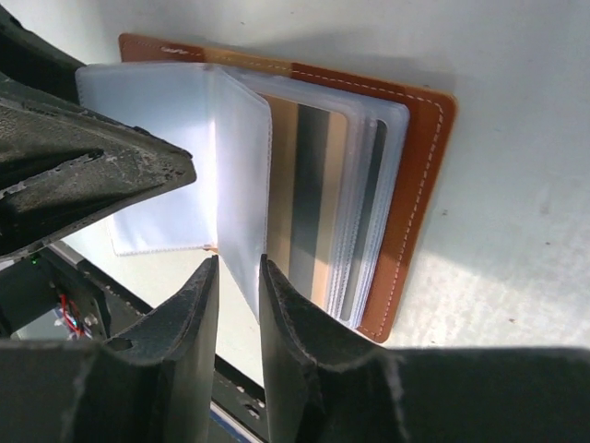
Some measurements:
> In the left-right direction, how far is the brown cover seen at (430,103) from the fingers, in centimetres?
right by 5.7 centimetres
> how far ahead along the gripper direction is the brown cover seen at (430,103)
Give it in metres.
0.019 metres
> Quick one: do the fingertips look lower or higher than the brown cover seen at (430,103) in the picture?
lower
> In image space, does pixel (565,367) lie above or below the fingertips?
below
